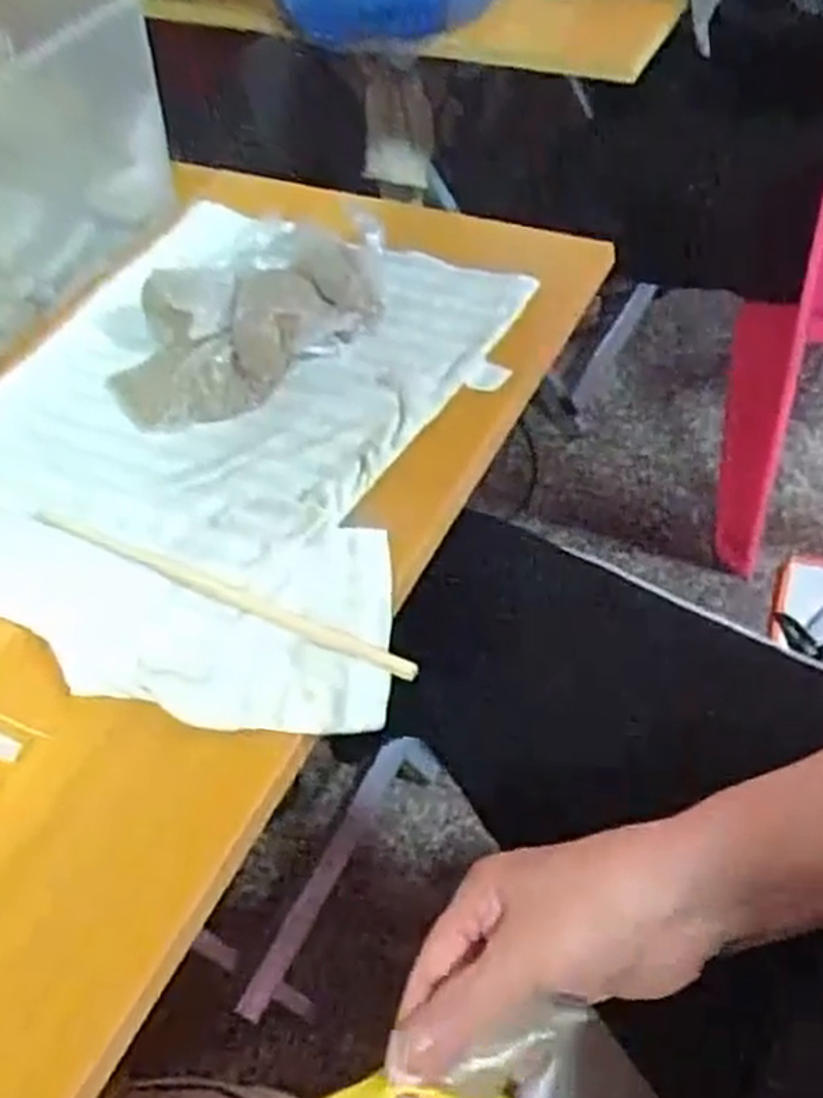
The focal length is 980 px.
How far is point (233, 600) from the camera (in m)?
0.452
